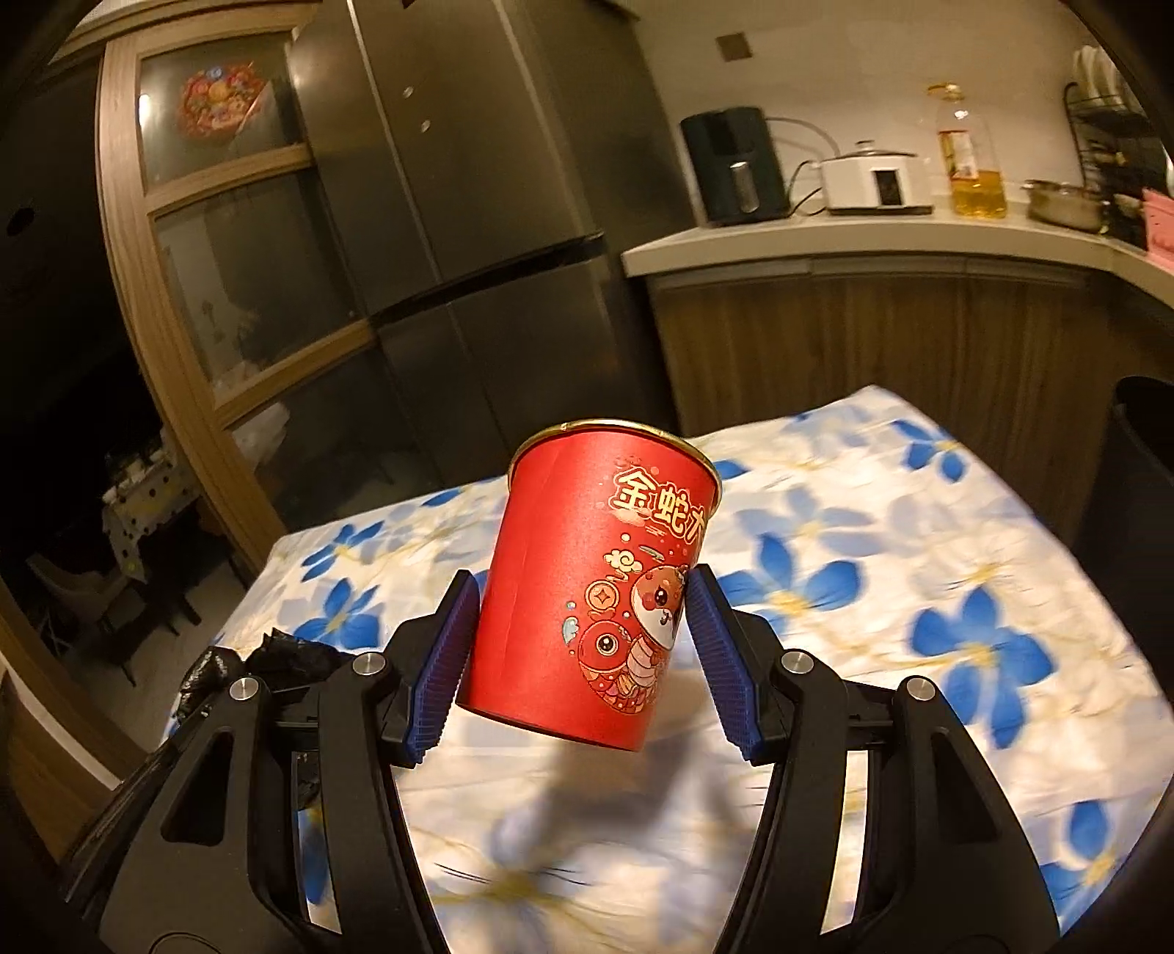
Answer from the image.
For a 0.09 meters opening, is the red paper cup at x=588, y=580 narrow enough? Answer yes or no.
Yes.
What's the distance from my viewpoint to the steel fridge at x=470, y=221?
Maybe 75.2 centimeters.
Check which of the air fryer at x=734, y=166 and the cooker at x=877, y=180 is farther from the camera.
The air fryer is deeper.
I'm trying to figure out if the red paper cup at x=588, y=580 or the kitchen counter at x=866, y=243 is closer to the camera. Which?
The red paper cup is in front.
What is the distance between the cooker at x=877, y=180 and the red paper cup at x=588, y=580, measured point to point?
Close to 101.1 centimeters.
